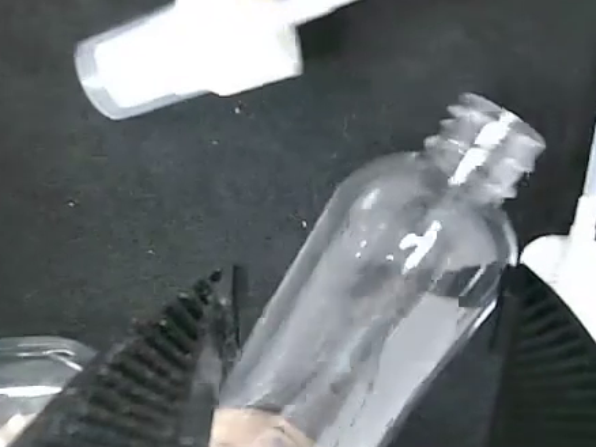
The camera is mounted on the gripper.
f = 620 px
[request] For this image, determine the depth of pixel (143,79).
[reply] About 12.8 centimetres.
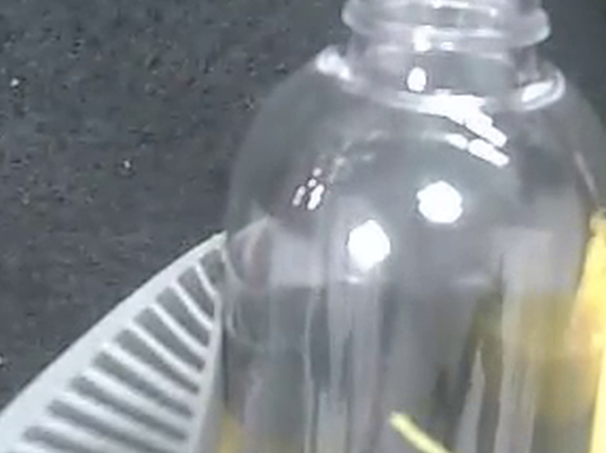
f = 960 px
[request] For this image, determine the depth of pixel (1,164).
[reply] About 16.4 centimetres.
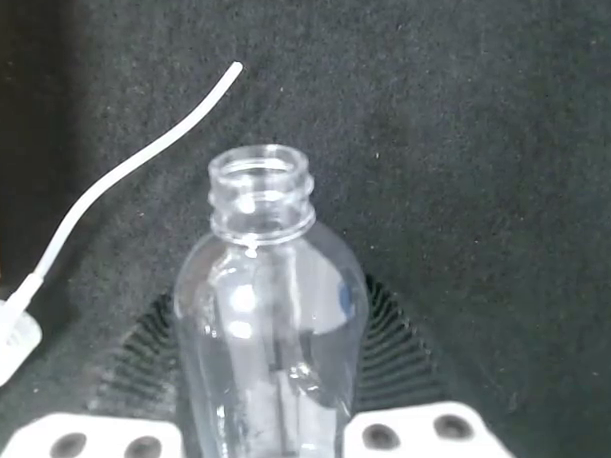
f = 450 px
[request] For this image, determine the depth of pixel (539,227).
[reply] About 15.9 centimetres.
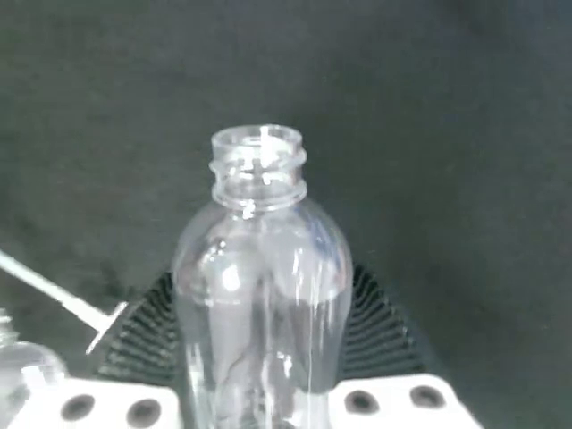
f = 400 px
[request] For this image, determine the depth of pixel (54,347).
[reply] About 17.4 centimetres.
